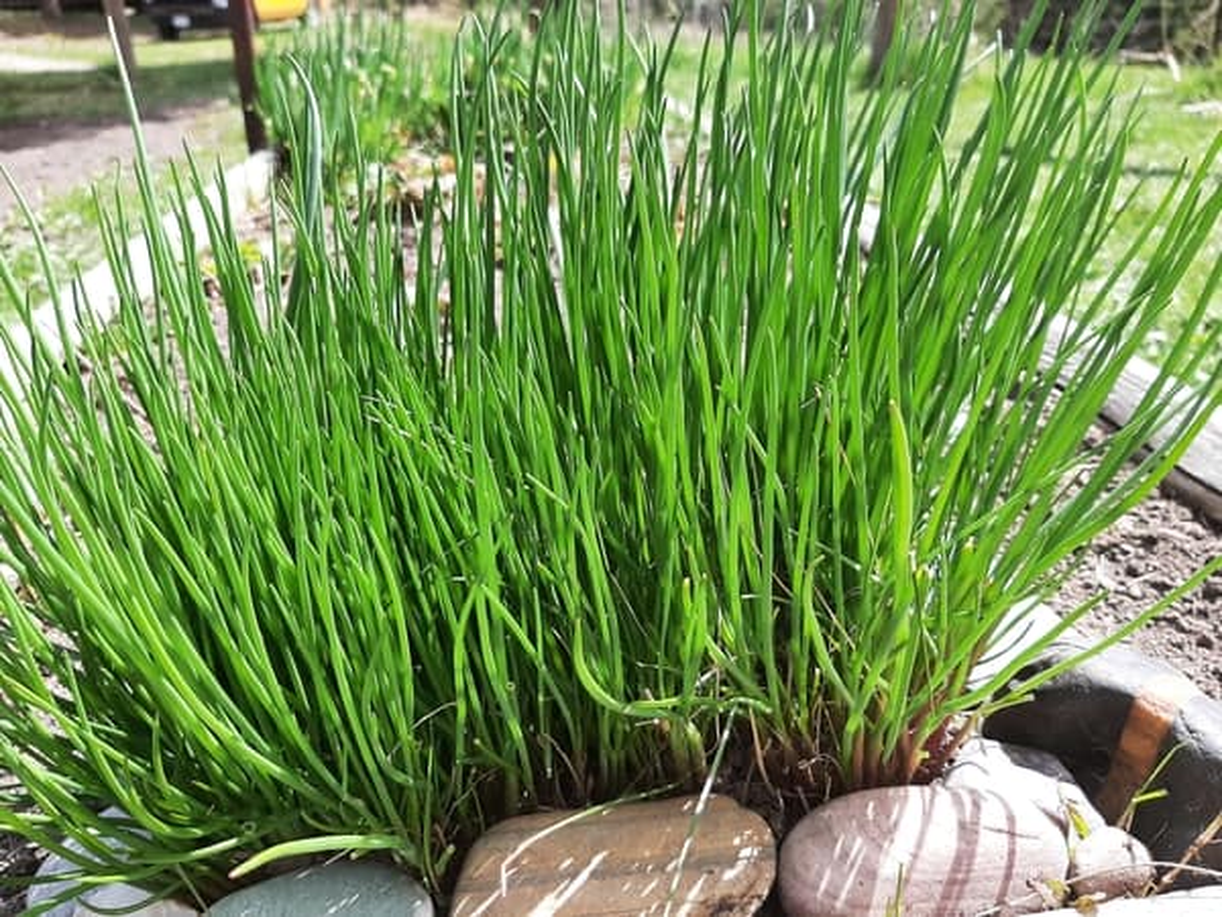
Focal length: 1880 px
Operator: How far off is the tan stone located at column 1111, row 865 from whoever took this picture?
Robot: 928 millimetres
Operator: Quick check: width of the tan stone located at column 1111, row 865?
Robot: 41 millimetres
